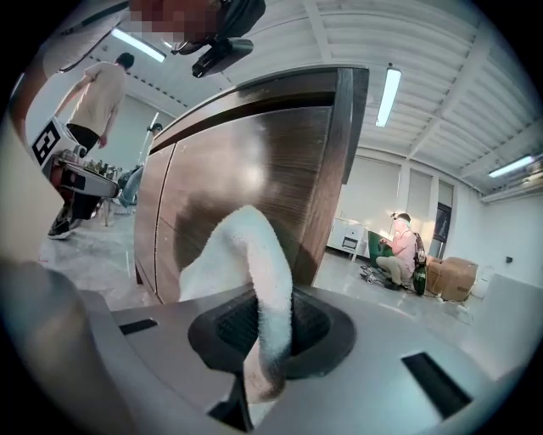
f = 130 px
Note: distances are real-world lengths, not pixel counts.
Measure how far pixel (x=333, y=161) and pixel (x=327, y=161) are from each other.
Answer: 0.5 cm
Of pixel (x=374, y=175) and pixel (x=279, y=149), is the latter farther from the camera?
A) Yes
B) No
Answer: B
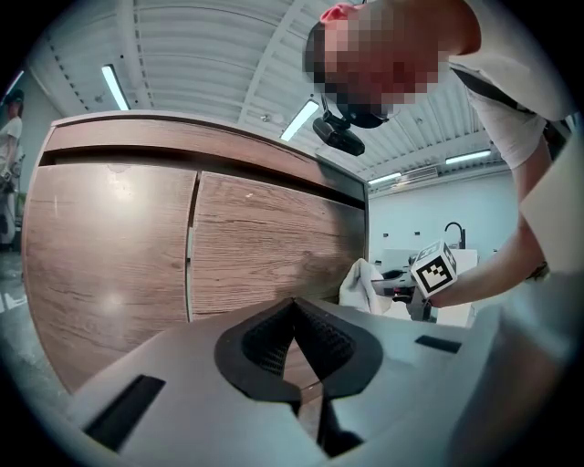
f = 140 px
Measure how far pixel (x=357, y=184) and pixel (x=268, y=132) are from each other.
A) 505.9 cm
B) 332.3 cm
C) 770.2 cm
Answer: B
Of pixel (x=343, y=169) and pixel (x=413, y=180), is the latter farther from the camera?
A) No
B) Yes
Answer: B
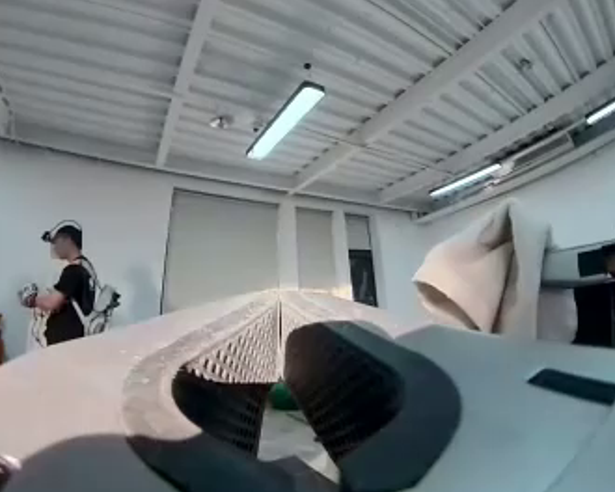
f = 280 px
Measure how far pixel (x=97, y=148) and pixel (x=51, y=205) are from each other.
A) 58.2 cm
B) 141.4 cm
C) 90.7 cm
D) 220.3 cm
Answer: C
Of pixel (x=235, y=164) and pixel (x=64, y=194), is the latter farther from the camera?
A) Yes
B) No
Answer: B
